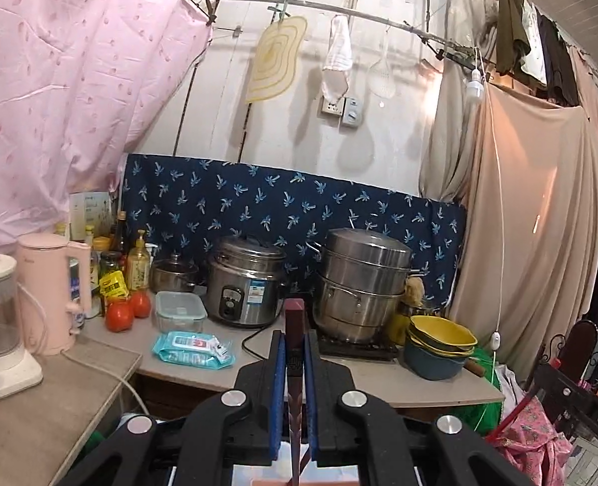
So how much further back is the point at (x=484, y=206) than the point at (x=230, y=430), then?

approximately 40.5 inches

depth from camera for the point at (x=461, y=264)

approximately 45.6 inches

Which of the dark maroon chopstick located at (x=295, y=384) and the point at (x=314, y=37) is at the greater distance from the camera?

the point at (x=314, y=37)

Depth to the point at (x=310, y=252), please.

approximately 47.8 inches

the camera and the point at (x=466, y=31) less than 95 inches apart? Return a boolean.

true

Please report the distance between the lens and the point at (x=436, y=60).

approximately 47.6 inches

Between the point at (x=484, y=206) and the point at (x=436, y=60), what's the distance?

approximately 30.0 inches

